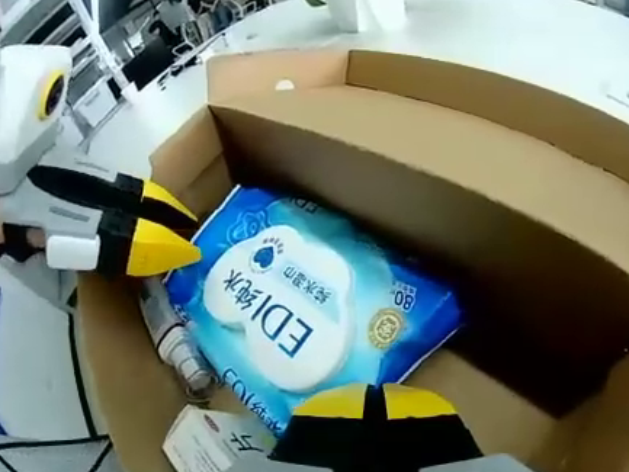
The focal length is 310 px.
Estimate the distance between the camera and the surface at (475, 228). I'd say 9.2cm.
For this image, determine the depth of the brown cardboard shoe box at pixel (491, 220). Looks like 8.3cm.
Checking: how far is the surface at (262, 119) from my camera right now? 16.1cm, roughly.
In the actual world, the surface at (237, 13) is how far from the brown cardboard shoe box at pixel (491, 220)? It's about 591.3cm.
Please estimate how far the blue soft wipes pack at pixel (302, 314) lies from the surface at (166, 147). The distance is about 16.2cm.
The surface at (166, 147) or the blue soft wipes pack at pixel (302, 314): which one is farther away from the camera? The surface at (166, 147), by depth.
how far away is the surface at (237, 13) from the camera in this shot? 424.7cm or so.
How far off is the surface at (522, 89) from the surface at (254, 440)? My estimate is 27.0cm.
